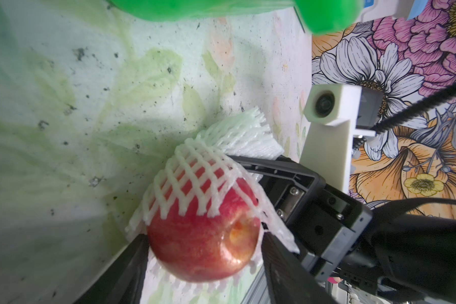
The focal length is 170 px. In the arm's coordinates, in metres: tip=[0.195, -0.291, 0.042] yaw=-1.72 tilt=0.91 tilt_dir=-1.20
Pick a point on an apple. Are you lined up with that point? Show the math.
Apple: pixel (195, 252)
Going straight down, the gripper lands at: (207, 243)
Error right in the picture: about -0.017 m
Error up in the picture: about 0.007 m (measured in the arm's xy plane; from this camera angle, the point appears below the landing spot)
Picture right, in the arm's axes = (cos(yaw), sin(yaw)) = (cos(-1.72), sin(-1.72)) = (-0.149, -0.989)
Picture up, in the arm's axes = (-sin(yaw), cos(yaw)) = (0.989, -0.149)
Move = error right * picture right + error up * picture up = -0.017 * (-0.149, -0.989) + 0.007 * (0.989, -0.149) = (0.009, 0.016) m
Target = tip + move = (0.195, -0.291) + (0.009, 0.016) = (0.204, -0.275) m
Distance to move = sqrt(0.009^2 + 0.016^2) = 0.018 m
Lined up (within 0.02 m)? 0.018 < 0.02, so yes
